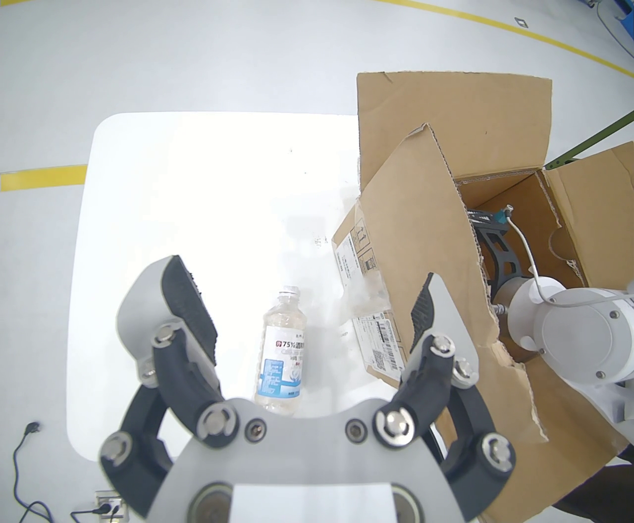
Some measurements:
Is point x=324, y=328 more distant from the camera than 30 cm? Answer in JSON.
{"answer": true}
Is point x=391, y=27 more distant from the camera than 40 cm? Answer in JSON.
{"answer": true}
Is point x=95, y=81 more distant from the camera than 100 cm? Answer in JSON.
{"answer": false}
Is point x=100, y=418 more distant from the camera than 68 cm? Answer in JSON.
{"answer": false}
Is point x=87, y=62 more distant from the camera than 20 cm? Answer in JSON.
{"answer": true}
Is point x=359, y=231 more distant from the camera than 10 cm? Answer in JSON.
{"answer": true}
